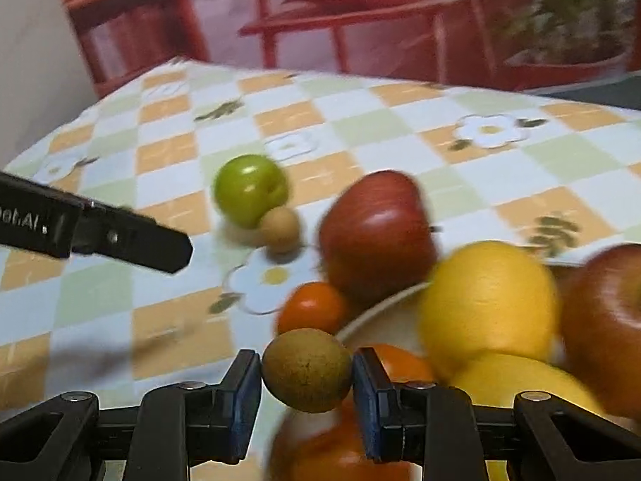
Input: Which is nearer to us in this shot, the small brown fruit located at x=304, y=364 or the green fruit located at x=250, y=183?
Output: the small brown fruit
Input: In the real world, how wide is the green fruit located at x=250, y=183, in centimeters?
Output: 4 cm
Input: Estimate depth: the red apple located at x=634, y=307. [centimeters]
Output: 15 cm
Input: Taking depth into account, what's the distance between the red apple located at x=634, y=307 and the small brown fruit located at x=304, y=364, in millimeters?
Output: 116 mm
